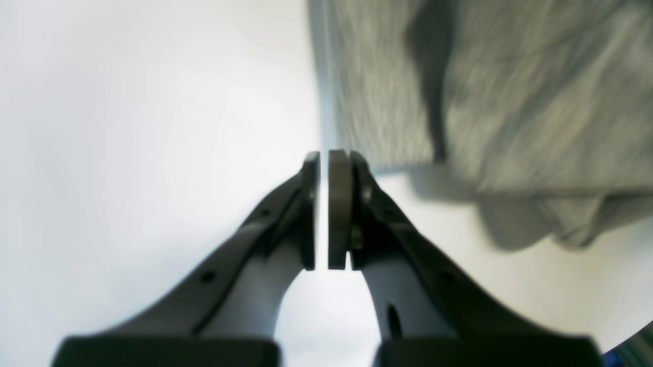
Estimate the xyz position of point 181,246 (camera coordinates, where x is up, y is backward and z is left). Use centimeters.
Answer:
(-4.2, -18.9, 10.3)

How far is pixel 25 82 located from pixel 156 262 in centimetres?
13.8

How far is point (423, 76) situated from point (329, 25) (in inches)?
2.38

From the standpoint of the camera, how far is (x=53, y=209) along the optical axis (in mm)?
188

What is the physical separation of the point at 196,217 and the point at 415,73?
165 millimetres

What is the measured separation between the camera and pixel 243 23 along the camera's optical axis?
15.2 cm

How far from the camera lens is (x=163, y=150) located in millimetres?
174

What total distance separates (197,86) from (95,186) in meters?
0.10

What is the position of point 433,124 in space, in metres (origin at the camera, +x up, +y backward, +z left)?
(0.037, -0.167, -0.061)

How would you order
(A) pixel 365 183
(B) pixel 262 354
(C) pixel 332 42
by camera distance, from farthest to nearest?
(C) pixel 332 42 → (A) pixel 365 183 → (B) pixel 262 354

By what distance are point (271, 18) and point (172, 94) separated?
74mm

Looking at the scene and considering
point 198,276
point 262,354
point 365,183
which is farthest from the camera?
point 365,183

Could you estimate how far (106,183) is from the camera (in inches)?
7.09

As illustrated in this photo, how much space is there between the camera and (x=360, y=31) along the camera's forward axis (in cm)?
15.2

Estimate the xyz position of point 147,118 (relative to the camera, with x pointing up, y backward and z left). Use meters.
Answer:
(0.042, -0.169, 0.113)

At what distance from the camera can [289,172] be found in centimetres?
17.1

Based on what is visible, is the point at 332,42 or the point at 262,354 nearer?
the point at 262,354

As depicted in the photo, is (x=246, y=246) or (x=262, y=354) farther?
(x=246, y=246)

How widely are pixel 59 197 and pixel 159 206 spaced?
2.78 inches

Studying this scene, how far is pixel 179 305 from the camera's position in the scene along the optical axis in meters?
0.05

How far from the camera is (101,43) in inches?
6.25

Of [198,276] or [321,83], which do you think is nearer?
[198,276]

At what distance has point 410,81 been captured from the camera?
0.528 feet
